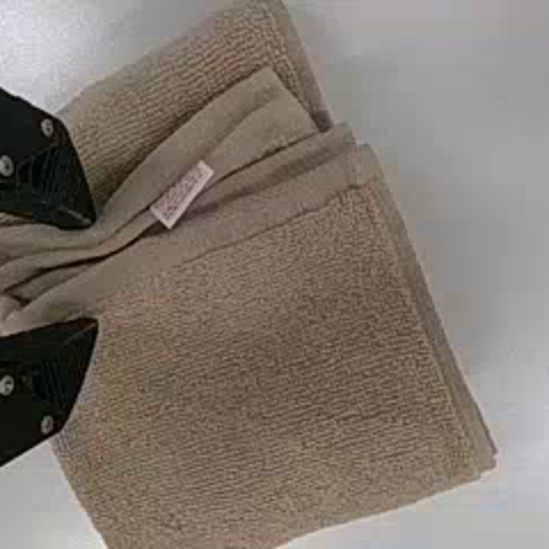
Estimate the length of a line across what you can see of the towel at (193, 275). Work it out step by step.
True span ≈ 21.6 cm
Edges: (81, 92), (342, 520)
Apparent span = √((342 - 81)² + (520 - 92)²) = 501 px
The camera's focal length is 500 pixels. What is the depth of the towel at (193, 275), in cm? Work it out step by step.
Depth = focal length × true span / apparent span = 500 × 21.6 / 501 = 21.6 cm
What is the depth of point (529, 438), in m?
0.256
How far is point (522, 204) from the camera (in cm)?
23.1
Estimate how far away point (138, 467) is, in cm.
22.5
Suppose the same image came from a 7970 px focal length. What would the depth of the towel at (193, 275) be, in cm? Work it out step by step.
Depth = focal length × true span / apparent span = 7970 × 21.6 / 501 = 343.6 cm
